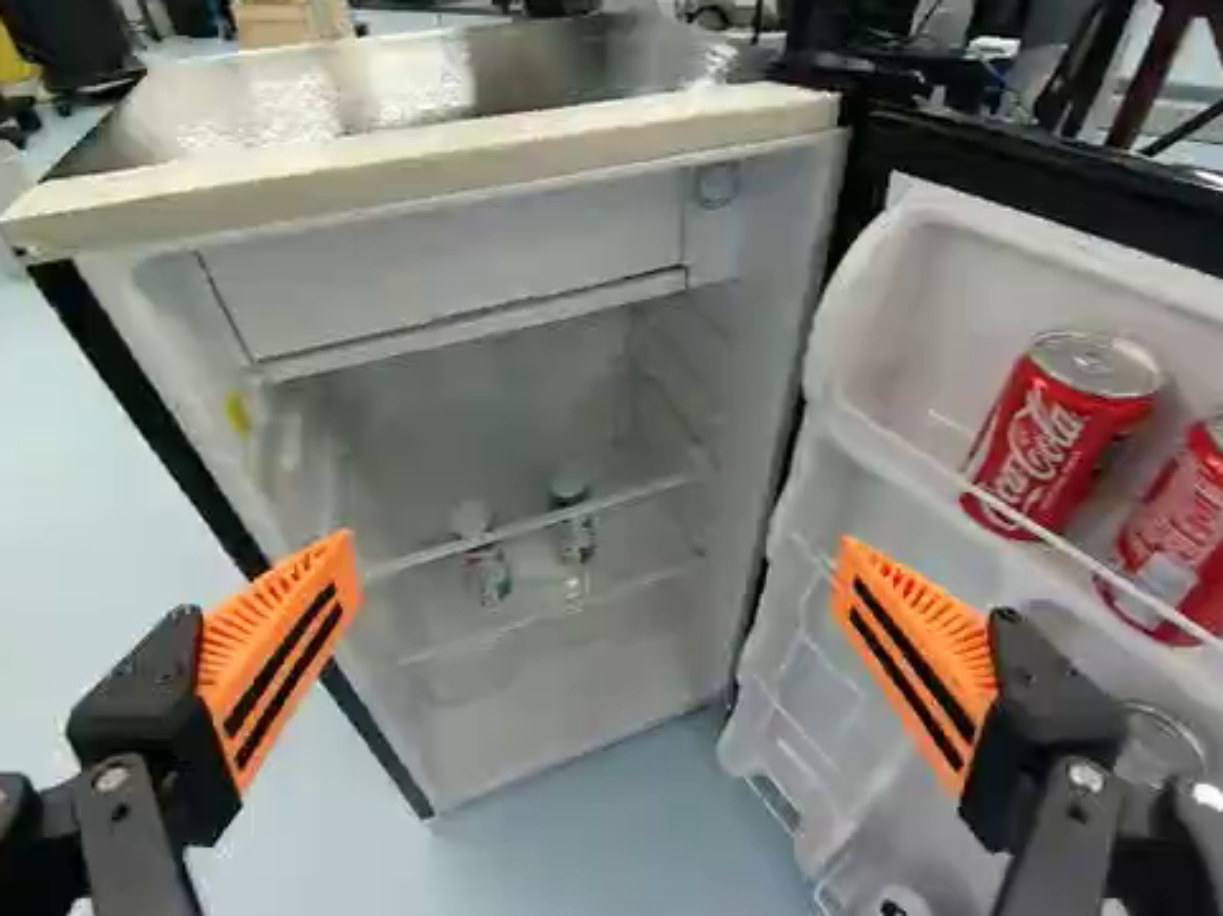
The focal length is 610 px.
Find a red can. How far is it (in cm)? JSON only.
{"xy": [1082, 389], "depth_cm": 26.1}
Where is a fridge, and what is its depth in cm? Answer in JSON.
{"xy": [300, 300], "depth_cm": 36.5}
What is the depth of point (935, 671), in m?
0.13
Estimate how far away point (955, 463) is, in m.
0.38
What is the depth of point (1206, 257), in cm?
24.8
